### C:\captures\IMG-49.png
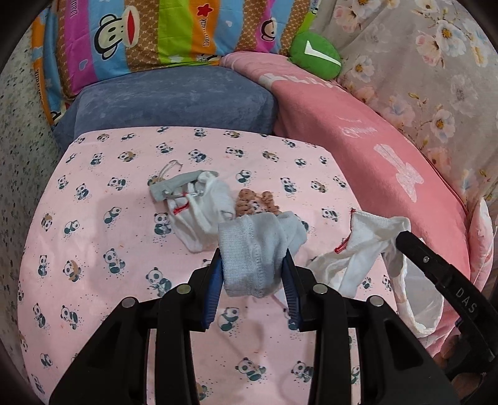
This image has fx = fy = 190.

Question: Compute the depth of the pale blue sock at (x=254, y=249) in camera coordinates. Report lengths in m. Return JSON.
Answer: {"answer_m": 0.109}

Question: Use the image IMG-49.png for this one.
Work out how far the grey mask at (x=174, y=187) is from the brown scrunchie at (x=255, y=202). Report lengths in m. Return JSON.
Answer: {"answer_m": 0.119}

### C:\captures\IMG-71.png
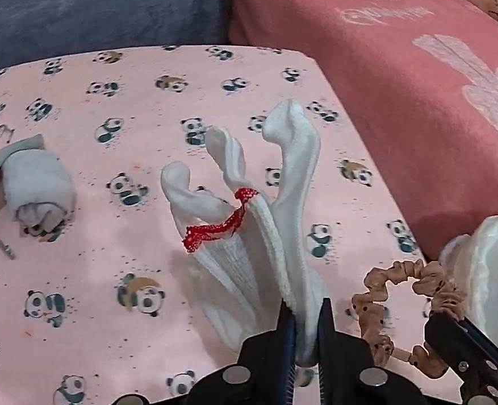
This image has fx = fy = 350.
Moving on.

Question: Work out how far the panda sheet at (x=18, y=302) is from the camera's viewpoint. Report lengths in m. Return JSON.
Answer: {"answer_m": 0.206}

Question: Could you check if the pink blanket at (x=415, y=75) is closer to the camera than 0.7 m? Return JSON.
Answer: {"answer": true}

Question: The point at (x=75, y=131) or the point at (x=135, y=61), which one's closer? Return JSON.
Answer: {"answer": "point at (x=75, y=131)"}

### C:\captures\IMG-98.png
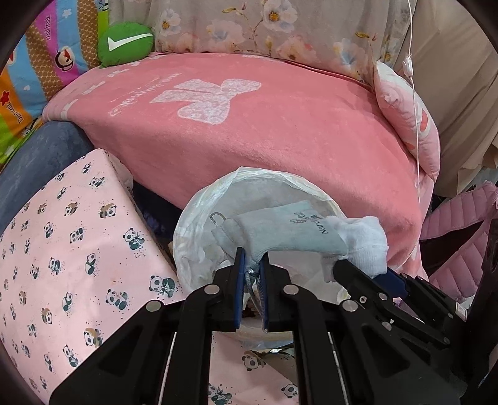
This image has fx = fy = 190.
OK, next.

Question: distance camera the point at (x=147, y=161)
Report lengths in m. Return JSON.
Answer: {"answer_m": 0.394}

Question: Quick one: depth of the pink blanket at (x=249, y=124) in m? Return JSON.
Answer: {"answer_m": 0.336}

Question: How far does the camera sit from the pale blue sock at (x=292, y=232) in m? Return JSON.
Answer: {"answer_m": 0.122}

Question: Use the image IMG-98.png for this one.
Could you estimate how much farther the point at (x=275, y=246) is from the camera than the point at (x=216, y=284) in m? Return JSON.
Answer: {"answer_m": 0.030}

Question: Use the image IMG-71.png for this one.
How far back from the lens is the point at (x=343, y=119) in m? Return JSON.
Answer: {"answer_m": 0.371}

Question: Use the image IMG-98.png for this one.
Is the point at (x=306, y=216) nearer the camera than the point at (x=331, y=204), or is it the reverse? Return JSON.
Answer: {"answer": "point at (x=306, y=216)"}

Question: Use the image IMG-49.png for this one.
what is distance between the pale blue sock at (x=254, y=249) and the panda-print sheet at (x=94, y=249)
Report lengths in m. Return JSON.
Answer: {"answer_m": 0.231}

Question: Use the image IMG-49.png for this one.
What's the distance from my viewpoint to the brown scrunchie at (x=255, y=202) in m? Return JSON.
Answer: {"answer_m": 0.284}

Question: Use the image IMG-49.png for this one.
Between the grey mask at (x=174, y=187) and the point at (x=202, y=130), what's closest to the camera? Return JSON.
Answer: {"answer": "grey mask at (x=174, y=187)"}

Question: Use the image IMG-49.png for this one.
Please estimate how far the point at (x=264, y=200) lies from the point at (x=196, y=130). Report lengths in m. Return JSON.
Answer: {"answer_m": 0.220}

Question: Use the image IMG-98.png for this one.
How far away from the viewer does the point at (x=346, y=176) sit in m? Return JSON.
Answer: {"answer_m": 0.297}

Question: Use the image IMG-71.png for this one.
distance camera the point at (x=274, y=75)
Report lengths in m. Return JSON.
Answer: {"answer_m": 0.394}

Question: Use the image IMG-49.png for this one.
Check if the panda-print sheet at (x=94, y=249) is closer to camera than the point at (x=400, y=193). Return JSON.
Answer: {"answer": true}

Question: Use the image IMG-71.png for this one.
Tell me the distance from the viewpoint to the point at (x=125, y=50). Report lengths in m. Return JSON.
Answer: {"answer_m": 0.378}

